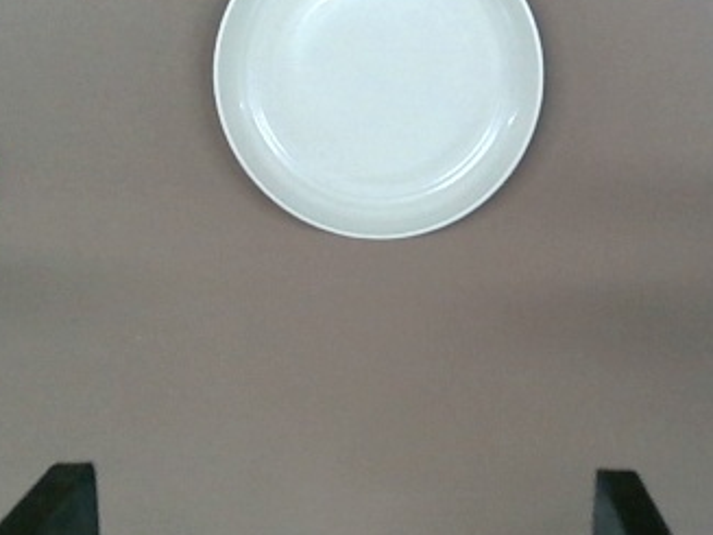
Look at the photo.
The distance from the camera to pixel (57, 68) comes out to 53 centimetres.
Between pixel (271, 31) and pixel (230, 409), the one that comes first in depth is pixel (271, 31).
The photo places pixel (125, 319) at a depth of 58 centimetres.
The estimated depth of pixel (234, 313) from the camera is 58 centimetres.
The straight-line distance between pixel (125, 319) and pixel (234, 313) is 7 centimetres.
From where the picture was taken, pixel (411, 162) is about 53 centimetres away.
